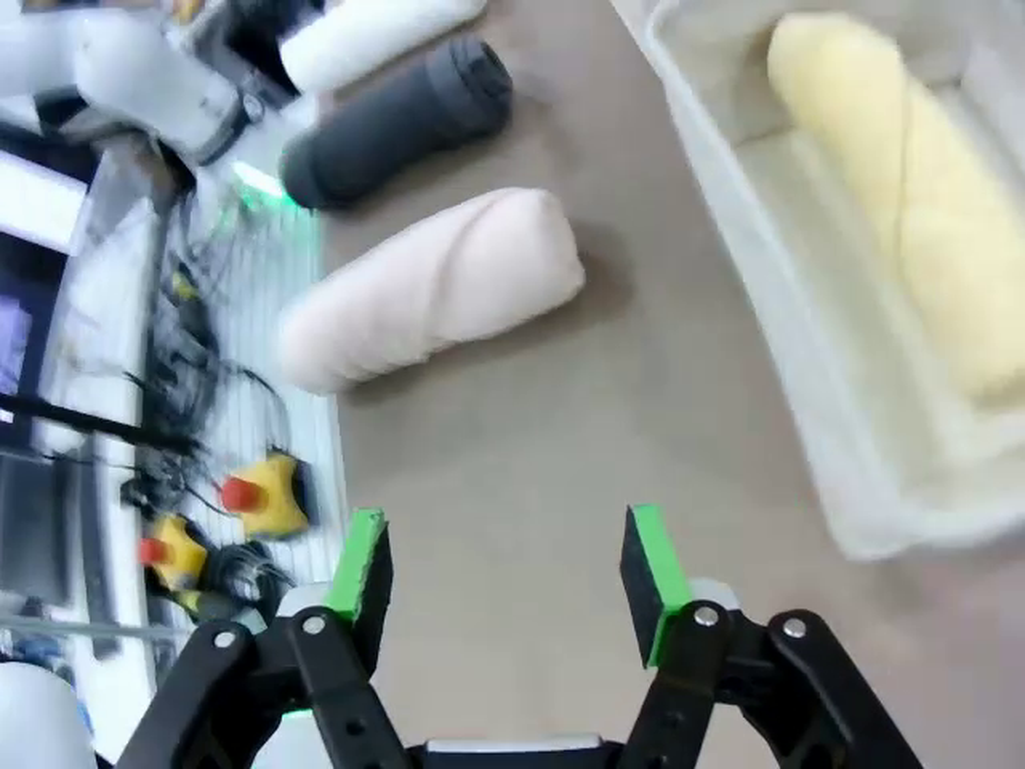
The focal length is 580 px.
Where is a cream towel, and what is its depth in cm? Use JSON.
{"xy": [492, 263], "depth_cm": 32.1}
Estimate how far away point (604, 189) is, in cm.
37.3
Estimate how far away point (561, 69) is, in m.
0.42
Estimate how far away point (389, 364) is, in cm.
38.7
